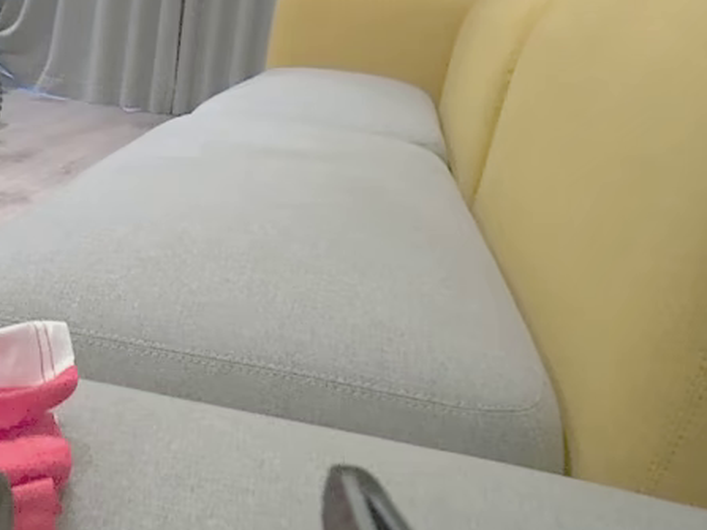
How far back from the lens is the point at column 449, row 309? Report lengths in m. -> 0.749 m
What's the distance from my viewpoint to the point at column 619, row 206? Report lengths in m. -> 0.756 m
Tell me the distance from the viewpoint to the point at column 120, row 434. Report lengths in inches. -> 14.9 in
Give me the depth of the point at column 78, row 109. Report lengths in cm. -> 356.7 cm
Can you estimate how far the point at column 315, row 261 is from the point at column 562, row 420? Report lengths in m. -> 0.255 m
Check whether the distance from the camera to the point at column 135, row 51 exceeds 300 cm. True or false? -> true
